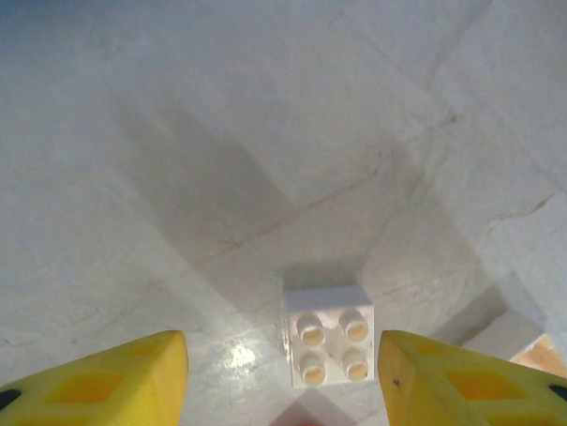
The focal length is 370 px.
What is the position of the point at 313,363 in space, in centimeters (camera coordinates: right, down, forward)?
(1.1, 5.4, 13.3)

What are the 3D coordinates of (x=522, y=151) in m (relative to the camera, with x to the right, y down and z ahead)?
(0.096, -0.025, 0.147)

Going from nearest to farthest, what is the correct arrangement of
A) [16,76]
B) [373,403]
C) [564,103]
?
[16,76] → [564,103] → [373,403]

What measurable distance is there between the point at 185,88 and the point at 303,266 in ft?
0.264

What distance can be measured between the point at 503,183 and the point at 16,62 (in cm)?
18.6

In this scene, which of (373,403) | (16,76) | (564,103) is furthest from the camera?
(373,403)

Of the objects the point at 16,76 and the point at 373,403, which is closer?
the point at 16,76

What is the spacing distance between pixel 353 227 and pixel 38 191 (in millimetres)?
119

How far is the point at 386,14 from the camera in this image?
13.1 cm

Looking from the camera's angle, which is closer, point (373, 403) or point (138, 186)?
point (138, 186)

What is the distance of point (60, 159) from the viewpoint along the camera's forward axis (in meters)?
0.130

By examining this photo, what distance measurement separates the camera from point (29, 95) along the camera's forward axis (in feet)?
0.408

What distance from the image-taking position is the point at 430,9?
5.19 inches

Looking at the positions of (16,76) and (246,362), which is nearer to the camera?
(16,76)

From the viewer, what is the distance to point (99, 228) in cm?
13.7

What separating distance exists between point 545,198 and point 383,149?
0.074 meters

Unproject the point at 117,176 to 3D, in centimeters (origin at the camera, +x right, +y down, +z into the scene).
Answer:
(-6.1, -1.3, 13.3)

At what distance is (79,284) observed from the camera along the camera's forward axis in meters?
0.140

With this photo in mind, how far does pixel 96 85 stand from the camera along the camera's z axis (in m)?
0.126

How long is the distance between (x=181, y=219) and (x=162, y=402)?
0.246 feet

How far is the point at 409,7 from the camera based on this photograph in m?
0.131

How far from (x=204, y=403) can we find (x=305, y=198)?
0.098 m

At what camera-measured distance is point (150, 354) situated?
0.076 m
